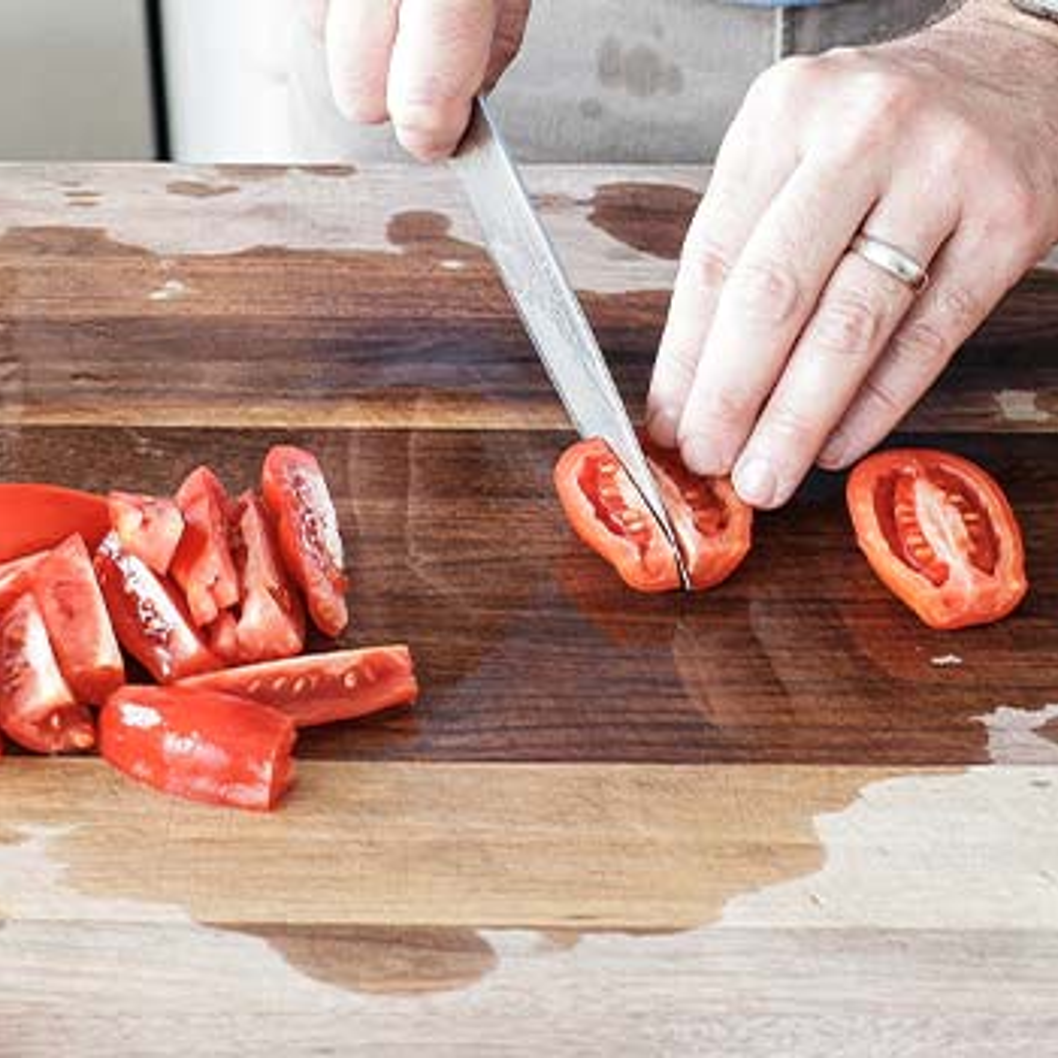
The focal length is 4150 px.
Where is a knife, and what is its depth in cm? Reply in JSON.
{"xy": [554, 309], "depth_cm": 114.1}
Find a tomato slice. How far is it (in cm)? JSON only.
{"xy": [321, 684], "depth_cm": 104.9}
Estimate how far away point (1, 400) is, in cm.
118.5
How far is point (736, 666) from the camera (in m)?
1.076
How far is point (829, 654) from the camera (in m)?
1.083
